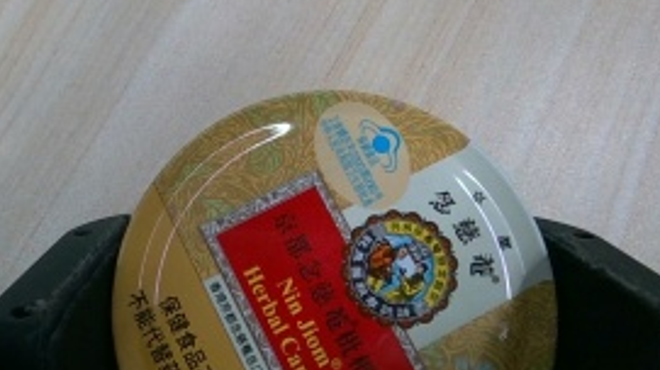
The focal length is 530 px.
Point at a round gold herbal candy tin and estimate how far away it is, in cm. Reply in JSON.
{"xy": [337, 312], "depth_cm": 8.3}
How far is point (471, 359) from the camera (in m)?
0.082
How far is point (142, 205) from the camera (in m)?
0.076
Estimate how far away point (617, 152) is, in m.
0.113
